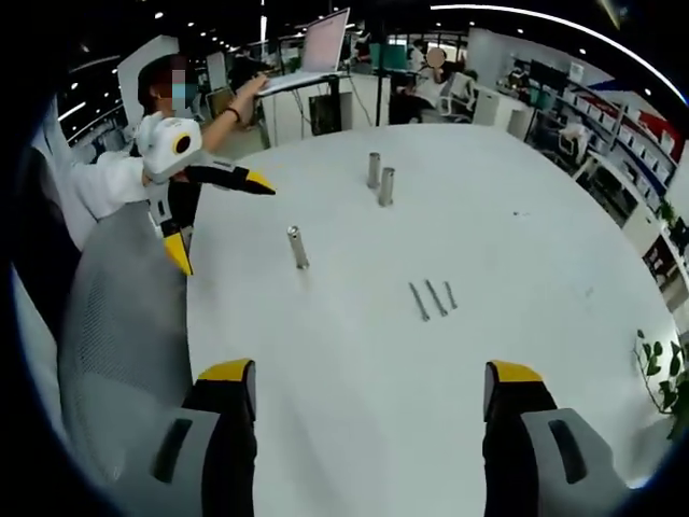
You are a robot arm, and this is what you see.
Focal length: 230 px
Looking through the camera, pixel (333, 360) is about 22 centimetres away.
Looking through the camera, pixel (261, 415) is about 18 centimetres away.
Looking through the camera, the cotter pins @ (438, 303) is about 26 centimetres away.
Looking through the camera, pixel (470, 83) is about 215 centimetres away.
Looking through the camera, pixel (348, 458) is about 16 centimetres away.
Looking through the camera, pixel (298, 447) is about 16 centimetres away.
